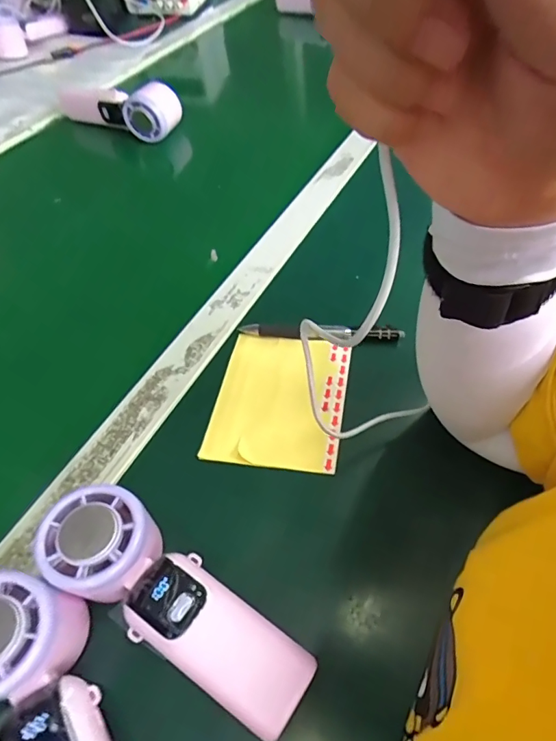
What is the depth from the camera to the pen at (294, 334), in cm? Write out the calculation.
Opposite edges: (238, 331), (404, 334)
Actual size across the line of sight ≈ 14.5 cm
Size in the image = √((404 − 238)² + (334 − 331)²) = 166 px
Focal length ≈ 470 px
Distance from the camera = focal length × actual size ÷ size in the image = 470 × 14.5 ÷ 166 = 41.1 cm
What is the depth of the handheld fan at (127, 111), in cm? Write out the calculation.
Opposite edges: (62, 113), (179, 99)
Actual size across the line of sight ≈ 15.9 cm
Size in the image = √((179 − 62)² + (113 − 99)²) = 118 px
Distance from the camera = focal length × actual size ÷ size in the image = 470 × 15.9 ÷ 118 = 63.3 cm
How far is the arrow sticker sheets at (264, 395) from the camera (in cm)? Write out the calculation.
Opposite edges: (217, 394), (344, 411)
Actual size across the line of sight ≈ 10.1 cm
Size in the image = √((344 − 217)² + (411 − 394)²) = 128 px
Distance from the camera = focal length × actual size ÷ size in the image = 470 × 10.1 ÷ 128 = 37.1 cm
